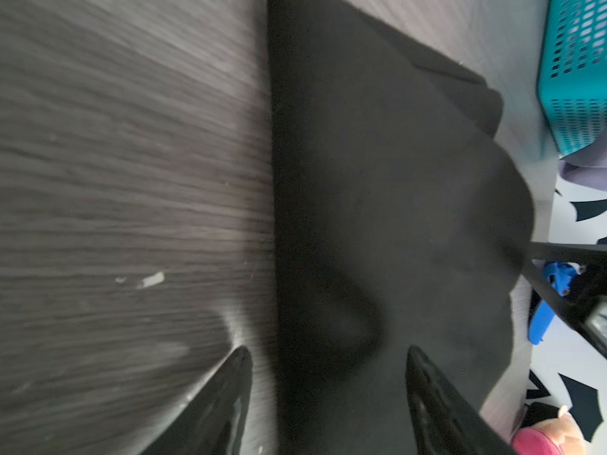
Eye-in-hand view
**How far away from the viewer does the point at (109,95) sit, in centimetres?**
That's 7.3 cm.

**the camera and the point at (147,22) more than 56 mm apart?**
Yep

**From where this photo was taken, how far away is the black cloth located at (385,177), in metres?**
The depth is 0.101 m.

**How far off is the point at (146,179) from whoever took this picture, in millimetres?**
Maybe 80 mm.

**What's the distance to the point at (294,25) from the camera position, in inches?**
3.4 in.

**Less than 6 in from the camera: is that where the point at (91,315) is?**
Yep

